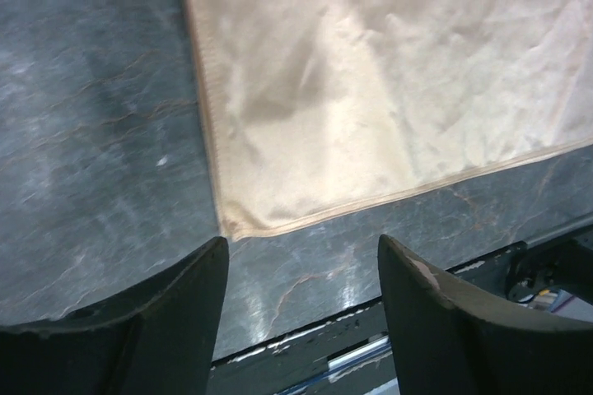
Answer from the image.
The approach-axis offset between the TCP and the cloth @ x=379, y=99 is 0.135 meters.
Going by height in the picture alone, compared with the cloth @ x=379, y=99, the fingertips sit lower.
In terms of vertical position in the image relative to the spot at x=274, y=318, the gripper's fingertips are further up.
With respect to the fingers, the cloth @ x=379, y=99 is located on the right.
